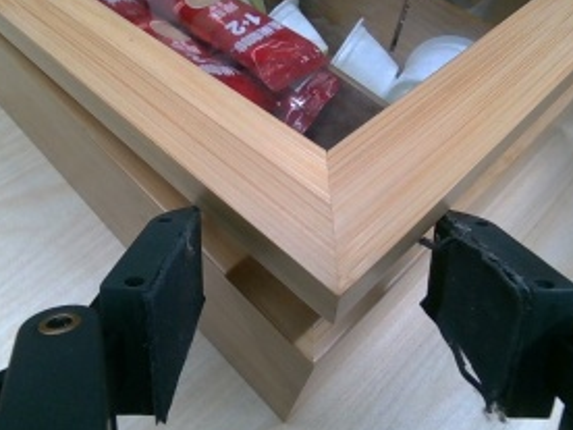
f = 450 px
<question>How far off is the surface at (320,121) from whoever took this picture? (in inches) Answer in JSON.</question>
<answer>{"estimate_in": 6.1}</answer>
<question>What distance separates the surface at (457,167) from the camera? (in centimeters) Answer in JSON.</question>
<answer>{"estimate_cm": 9.0}</answer>
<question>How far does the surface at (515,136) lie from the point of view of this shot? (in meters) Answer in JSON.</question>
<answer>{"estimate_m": 0.101}</answer>
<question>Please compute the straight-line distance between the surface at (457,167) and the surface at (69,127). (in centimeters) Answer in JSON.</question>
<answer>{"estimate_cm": 12.4}</answer>
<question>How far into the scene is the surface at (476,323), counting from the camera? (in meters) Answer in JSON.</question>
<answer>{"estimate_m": 0.079}</answer>
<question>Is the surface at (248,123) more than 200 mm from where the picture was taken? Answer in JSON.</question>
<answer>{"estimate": false}</answer>
